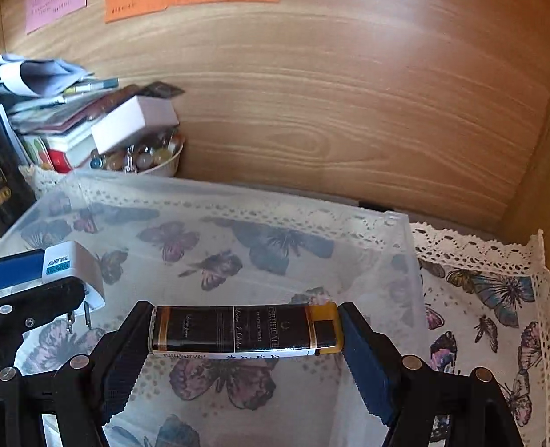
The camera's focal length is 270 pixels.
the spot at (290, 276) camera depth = 20.9 centimetres
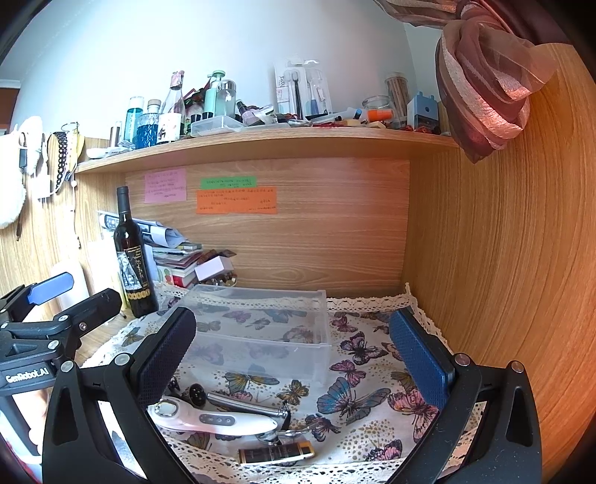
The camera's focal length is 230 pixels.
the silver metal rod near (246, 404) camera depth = 23.1 centimetres
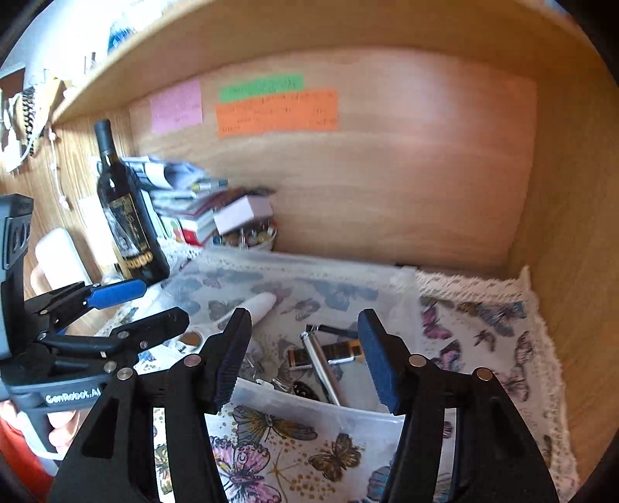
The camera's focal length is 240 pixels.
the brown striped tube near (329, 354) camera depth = 22.4 centimetres
